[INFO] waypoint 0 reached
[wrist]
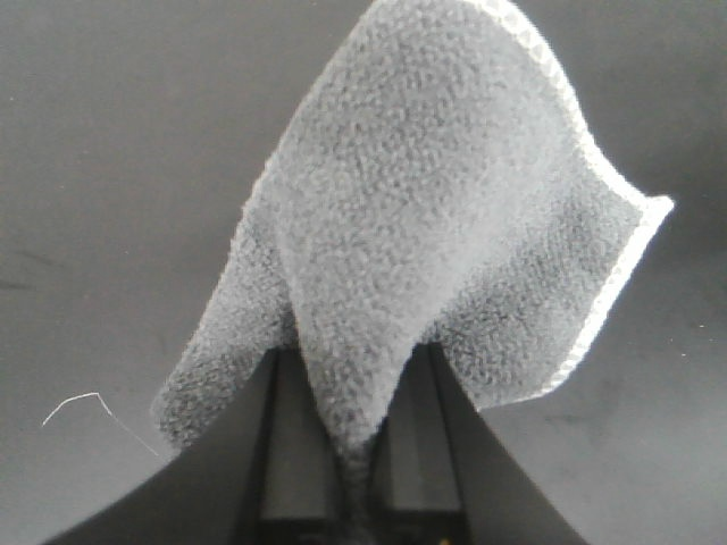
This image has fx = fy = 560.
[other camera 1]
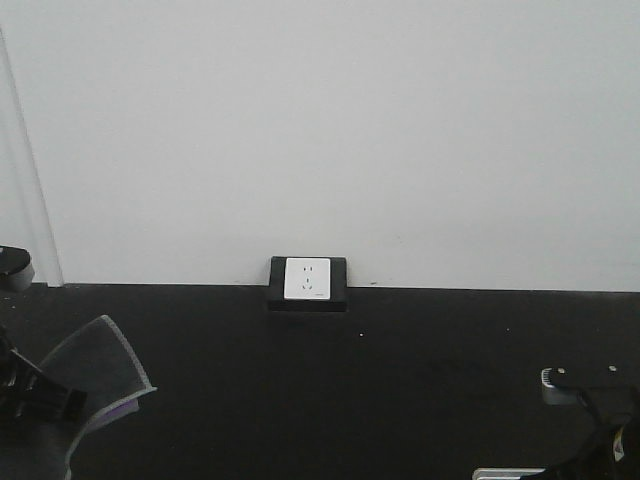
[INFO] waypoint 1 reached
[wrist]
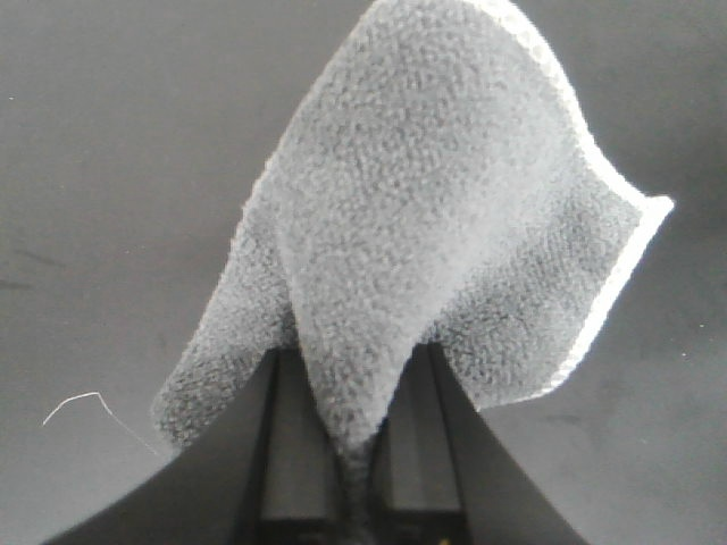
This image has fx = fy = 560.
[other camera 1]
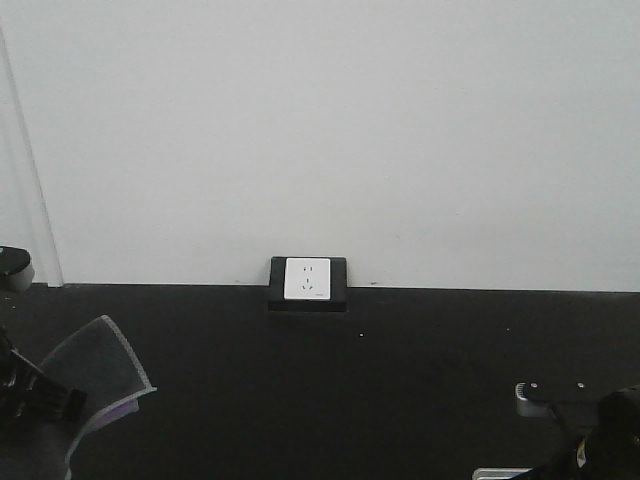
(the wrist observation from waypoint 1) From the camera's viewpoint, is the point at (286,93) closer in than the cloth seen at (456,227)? No.
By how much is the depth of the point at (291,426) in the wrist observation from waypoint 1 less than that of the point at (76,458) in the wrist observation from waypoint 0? 25.1cm.
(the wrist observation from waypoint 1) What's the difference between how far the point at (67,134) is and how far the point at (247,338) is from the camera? 27.8cm.
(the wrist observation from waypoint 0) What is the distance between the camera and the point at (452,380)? 9.6cm.
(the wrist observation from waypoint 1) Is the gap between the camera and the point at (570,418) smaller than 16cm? No.
